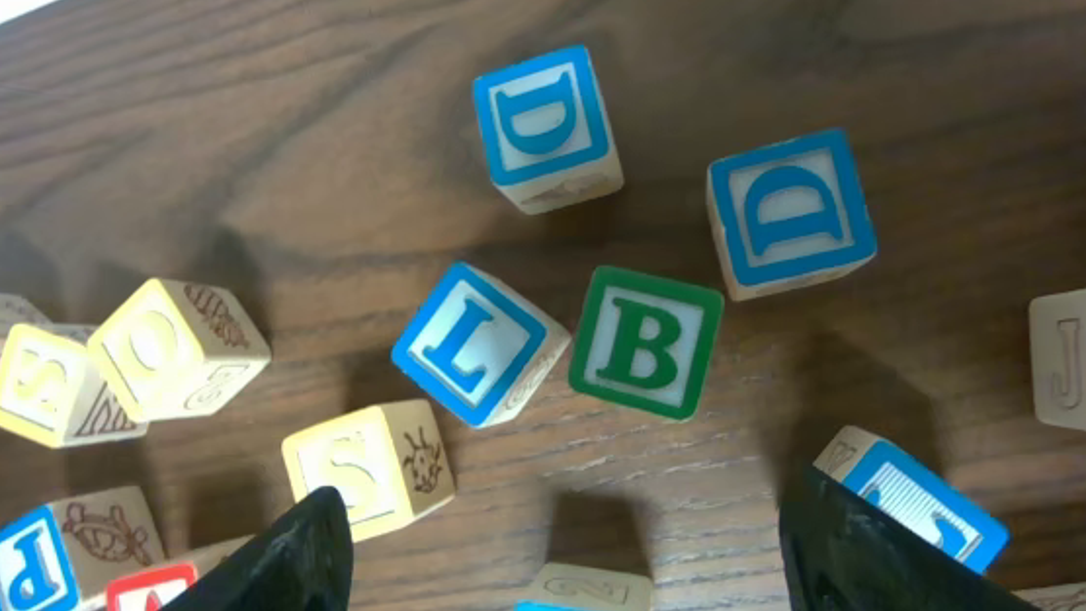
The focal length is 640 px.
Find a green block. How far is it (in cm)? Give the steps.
Location: (651, 319)
Opposite edges: (580, 326), (709, 358)
Size in pixels = sqrt((709 - 580)^2 + (358 - 326)^2) = 133 px
Actual size: about 3.0 cm
Depth = focal length * actual size / size in pixels = 640 * 3.0 / 133 = 14.4 cm
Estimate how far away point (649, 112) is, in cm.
17.9
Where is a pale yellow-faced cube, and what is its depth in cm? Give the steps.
Location: (368, 453)
Opposite edges: (295, 497), (441, 448)
Size in pixels = sqrt((441 - 295)^2 + (497 - 448)^2) = 154 px
Actual size: about 3.9 cm
Depth = focal length * actual size / size in pixels = 640 * 3.9 / 154 = 16.2 cm
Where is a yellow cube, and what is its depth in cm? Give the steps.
Location: (51, 403)
Opposite edges: (66, 326), (66, 446)
Size in pixels = 446 - 326 = 120 px
Actual size: about 3.5 cm
Depth = focal length * actual size / size in pixels = 640 * 3.5 / 120 = 18.7 cm
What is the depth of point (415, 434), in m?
0.169
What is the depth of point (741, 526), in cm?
16.2
